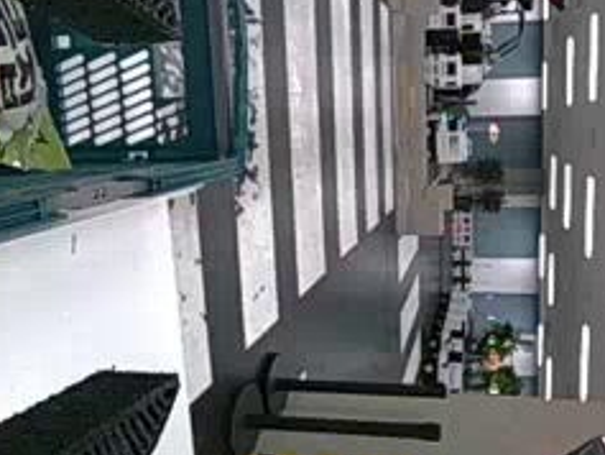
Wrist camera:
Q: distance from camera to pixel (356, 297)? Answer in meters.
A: about 4.658 m
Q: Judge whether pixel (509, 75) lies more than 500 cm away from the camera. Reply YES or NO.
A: YES
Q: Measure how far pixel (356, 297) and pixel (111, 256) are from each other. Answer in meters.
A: about 4.217 m
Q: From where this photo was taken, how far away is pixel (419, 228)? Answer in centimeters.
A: about 661.2 cm
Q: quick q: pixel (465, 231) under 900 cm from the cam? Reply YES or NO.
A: NO
